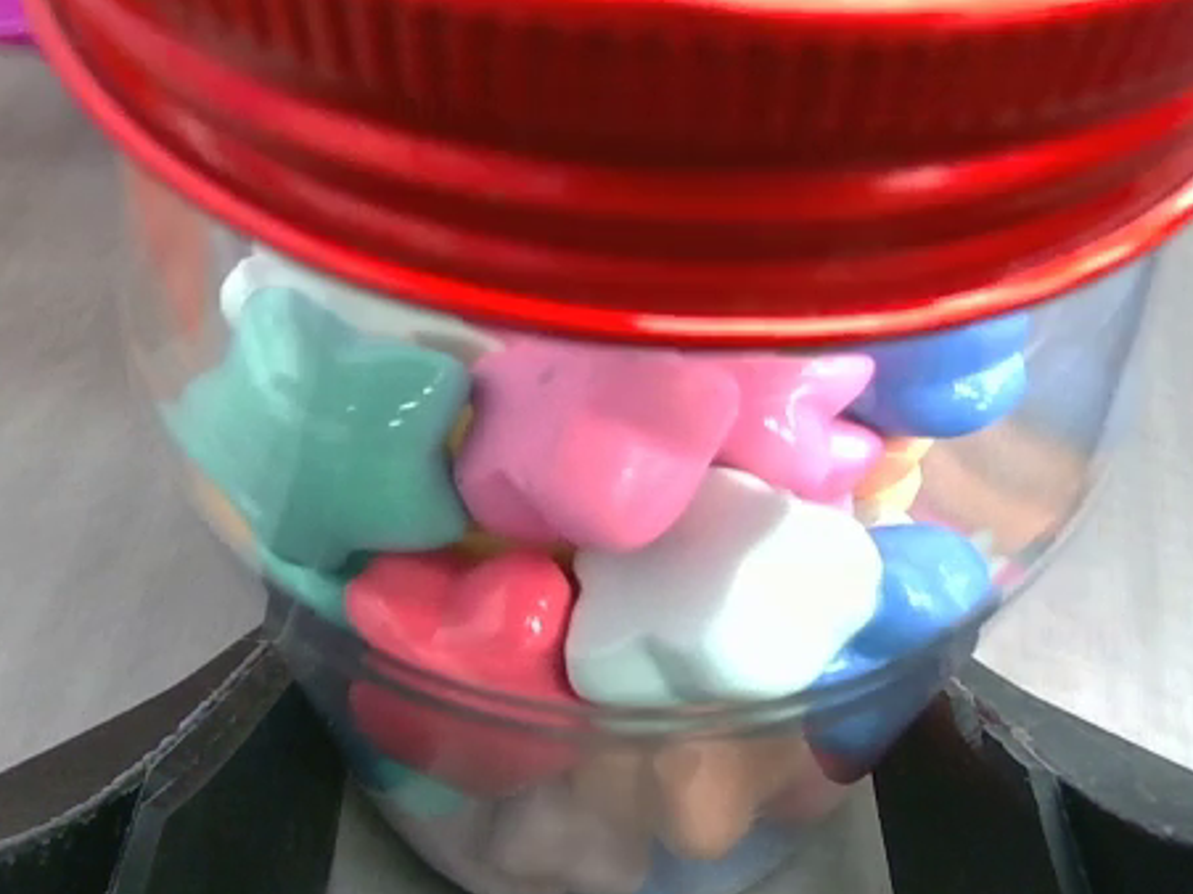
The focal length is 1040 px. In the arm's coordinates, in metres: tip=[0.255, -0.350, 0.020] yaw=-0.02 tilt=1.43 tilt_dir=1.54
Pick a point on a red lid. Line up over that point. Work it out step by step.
Red lid: pixel (712, 104)
Spot straight below the gripper: (609, 653)
Error right in the picture ≈ 0.000 m
Error up in the picture ≈ -0.024 m, after correcting for the viewing angle (in raw pixels, the point is above the landing spot)
Picture right, in the arm's axes = (cos(yaw), sin(yaw)) = (cos(-0.02), sin(-0.02)) = (1.000, -0.020)
Picture up, in the arm's axes = (-sin(yaw), cos(yaw)) = (0.020, 1.000)
Move = error right × picture right + error up × picture up = 0.000 × (1.000, -0.020) + (-0.024) × (0.020, 1.000) = (0.000, -0.024) m
Goal = tip + move = (0.255, -0.350) + (0.000, -0.024) = (0.255, -0.374) m
Length of the move = √(0.000² + (-0.024)²) = 0.024 m
Already lined up (within 0.02 m)? 0.024 ≥ 0.02, so no
